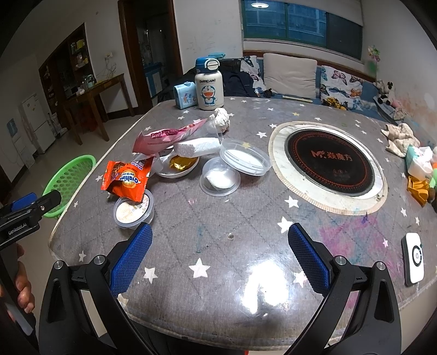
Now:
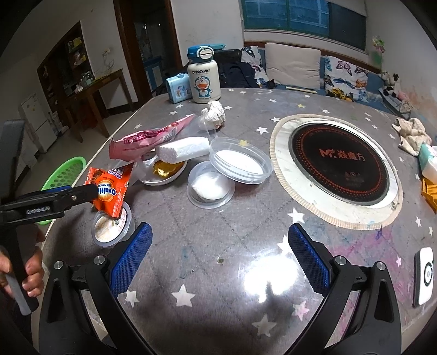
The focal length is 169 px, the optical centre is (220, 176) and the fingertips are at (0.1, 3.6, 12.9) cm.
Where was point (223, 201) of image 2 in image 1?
[231, 190]
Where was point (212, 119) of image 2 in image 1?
[220, 124]
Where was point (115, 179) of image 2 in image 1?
[137, 170]
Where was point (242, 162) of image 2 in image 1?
[246, 159]
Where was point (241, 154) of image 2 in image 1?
[245, 153]
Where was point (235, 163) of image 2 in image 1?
[242, 158]
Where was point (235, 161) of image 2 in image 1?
[242, 157]
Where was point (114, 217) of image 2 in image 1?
[136, 202]
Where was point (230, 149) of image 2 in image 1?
[236, 149]
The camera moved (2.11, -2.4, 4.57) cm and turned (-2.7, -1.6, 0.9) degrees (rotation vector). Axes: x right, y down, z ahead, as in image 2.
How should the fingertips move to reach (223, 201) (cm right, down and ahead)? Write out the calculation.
Same point in image 1: (231, 190)
Lens distortion: small
Without the rotation = (231, 190) rotated by (2.7, 1.6, -0.9) degrees = (236, 182)
Shift in y = 182 - 201 = -19 px
Pixels from centre = 182 - 176 = 6 px
Depth = (focal length × move down - pixels from centre × move ahead) / shift = (169 × (-2.4) - 6 × 4.57) / (-19) = (-405.6 - 27.42) / (-19) = -433.02 / (-19) = 22.8 cm
Right of the camera = (x - centre x) × depth / focal length = (223 - 220) × 22.8 / 169 = 0.4 cm
Down from the camera = (y - centre y) × depth / focal length = (201 - 176) × 22.8 / 169 = 3.4 cm
From the fingertips = (right, down, depth) - fingertips = (0.4, 3.4, 22.8) - (0.1, 3.6, 12.9) = (0.3, -0.2, 9.9) cm
Between the fingers? no
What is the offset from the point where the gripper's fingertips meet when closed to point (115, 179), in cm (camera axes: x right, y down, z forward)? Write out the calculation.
Same point in image 1: (137, 170)
Lens distortion: too large to triangulate
Depth ≈ 20.0 cm
Right of the camera ≈ -14.4 cm
Down from the camera ≈ 0.4 cm
From the fingertips = (right, down, depth) - fingertips = (-14.4, 0.4, 20.0) - (0.1, 3.6, 12.9) = (-14.5, -3.2, 7.1) cm
Between the fingers? no
